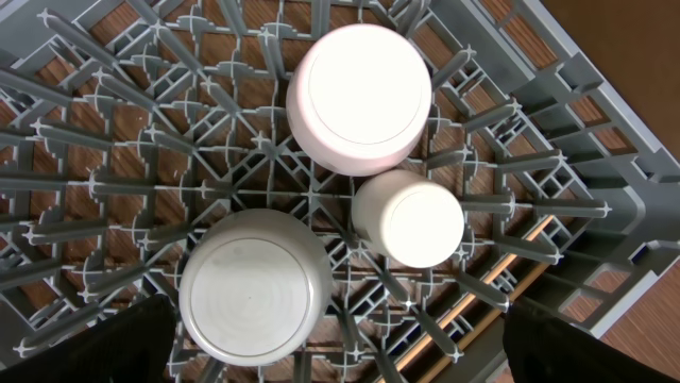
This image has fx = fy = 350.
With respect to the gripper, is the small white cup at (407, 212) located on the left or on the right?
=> Right.
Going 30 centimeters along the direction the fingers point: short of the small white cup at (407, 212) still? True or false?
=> False.
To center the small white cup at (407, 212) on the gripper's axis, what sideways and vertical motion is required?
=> Right by 4.3 centimeters, then down by 3.8 centimeters.
